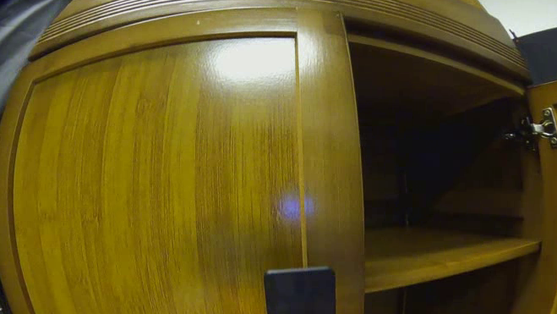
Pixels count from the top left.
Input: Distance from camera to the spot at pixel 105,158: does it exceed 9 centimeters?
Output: yes
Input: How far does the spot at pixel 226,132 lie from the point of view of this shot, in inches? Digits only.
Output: 5.9
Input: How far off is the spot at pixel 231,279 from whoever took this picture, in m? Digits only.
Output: 0.134
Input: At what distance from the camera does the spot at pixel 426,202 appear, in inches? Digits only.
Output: 17.5
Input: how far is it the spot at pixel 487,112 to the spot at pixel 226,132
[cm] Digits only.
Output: 35.3
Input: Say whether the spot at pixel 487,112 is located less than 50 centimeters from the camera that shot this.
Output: yes
